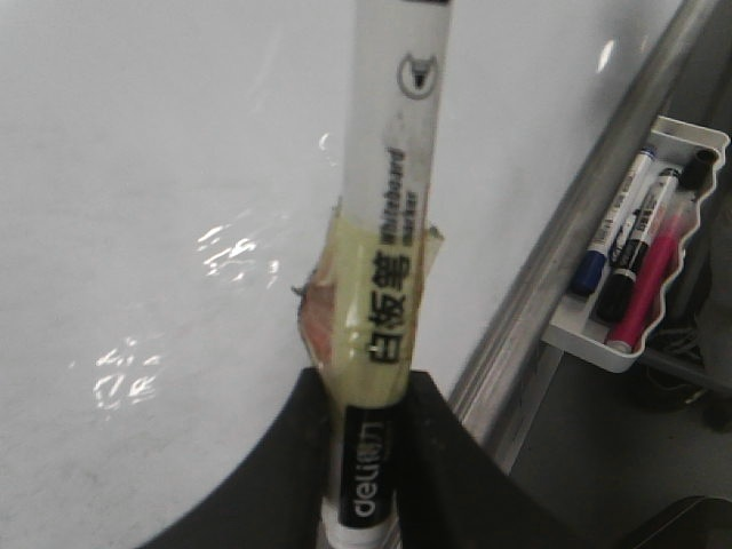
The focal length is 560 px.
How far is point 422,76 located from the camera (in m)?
0.083

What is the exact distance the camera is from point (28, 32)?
14.1 cm

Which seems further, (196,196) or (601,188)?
(601,188)

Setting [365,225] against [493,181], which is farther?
[493,181]

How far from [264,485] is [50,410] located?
0.087 m

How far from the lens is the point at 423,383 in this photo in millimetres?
107

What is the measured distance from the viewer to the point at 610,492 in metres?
0.946

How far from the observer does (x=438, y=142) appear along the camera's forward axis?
203 millimetres

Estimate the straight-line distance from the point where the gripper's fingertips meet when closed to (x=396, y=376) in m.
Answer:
0.023

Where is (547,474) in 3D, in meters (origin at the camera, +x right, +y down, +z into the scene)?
(0.309, 0.381, 0.974)

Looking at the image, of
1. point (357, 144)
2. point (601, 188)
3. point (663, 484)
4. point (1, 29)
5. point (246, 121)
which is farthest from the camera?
point (663, 484)

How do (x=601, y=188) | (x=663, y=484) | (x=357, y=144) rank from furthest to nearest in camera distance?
(x=663, y=484)
(x=601, y=188)
(x=357, y=144)

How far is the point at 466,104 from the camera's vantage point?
21.0cm

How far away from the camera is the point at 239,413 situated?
0.508ft

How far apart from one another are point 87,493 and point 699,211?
436 mm

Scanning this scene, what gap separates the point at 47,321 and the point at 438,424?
100mm

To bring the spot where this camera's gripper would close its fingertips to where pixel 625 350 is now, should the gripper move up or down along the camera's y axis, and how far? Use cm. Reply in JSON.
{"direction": "down", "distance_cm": 3.1}

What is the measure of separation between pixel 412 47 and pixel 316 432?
59 millimetres

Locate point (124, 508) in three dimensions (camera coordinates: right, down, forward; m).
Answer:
(-0.059, 0.062, 0.137)

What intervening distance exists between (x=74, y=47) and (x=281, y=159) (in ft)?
0.197

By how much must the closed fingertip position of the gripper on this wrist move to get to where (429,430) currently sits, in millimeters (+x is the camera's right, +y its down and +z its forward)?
(10, -5, -28)

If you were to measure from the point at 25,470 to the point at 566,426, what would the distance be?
1.016m

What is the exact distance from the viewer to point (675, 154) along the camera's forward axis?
1.519 ft

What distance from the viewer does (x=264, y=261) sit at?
164 mm

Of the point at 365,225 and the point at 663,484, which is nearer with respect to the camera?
the point at 365,225

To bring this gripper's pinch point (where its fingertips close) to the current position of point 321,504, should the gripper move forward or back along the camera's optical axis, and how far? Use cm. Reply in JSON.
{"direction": "back", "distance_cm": 2.2}

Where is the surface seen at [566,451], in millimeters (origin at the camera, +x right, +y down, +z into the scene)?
(348, 347, 989)
